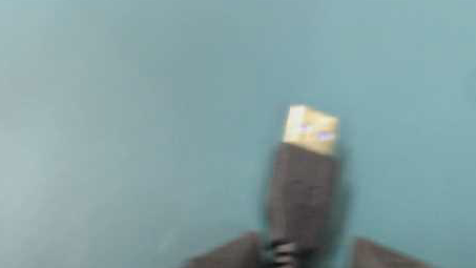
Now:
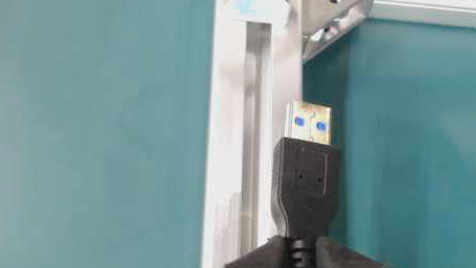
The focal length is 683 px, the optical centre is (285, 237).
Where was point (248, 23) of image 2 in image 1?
out of view
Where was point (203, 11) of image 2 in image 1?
out of view
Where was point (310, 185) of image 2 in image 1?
moved
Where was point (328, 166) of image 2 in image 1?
moved
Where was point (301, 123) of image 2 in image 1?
moved
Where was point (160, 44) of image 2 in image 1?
out of view
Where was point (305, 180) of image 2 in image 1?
moved
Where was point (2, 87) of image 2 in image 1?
out of view
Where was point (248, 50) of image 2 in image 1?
out of view
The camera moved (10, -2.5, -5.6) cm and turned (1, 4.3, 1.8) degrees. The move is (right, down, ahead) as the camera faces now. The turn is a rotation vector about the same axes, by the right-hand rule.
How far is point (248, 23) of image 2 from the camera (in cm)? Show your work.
In image 1: out of view, so can't triangulate
Depth by eye ≈ 22.6 cm
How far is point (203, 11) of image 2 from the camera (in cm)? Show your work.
In image 1: out of view, so can't triangulate
Depth by eye ≈ 25.5 cm
